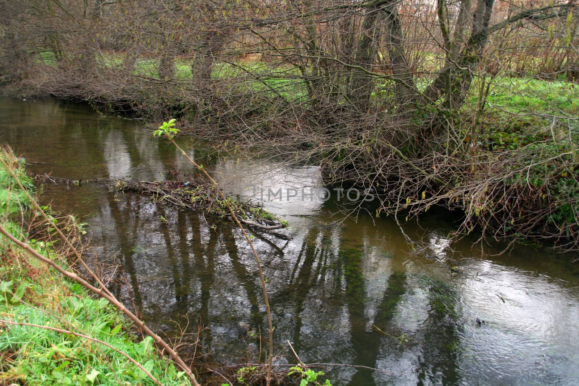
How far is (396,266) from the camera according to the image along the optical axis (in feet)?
20.2

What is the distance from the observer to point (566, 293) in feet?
18.0

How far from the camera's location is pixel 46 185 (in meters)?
8.53

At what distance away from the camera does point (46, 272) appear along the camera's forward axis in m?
4.22

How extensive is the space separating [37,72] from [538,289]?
1719 centimetres

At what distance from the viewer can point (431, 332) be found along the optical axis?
4.59 meters

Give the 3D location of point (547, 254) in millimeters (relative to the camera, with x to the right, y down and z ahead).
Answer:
(4210, 1009, 6582)

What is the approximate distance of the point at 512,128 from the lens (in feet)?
23.7

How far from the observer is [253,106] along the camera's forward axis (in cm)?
811

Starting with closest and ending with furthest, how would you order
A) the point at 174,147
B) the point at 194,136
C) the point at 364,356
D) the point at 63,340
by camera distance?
1. the point at 63,340
2. the point at 364,356
3. the point at 194,136
4. the point at 174,147

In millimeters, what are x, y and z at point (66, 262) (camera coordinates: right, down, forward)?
(-2409, 750, 4359)

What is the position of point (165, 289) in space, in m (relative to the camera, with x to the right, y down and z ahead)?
(-1.57, 1.23, 5.14)

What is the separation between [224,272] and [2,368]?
3.10m

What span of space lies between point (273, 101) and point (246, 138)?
106cm

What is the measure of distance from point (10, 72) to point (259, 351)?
1892cm

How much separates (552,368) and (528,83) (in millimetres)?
4361

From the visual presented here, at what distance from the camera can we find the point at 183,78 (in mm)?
8586

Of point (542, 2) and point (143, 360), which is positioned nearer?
point (143, 360)

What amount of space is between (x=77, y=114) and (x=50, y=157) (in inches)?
332

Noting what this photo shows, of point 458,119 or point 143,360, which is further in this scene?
point 458,119

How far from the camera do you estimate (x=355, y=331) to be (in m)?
4.55

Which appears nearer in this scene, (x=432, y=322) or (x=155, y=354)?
(x=155, y=354)

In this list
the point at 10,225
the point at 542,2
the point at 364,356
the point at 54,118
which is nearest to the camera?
the point at 364,356
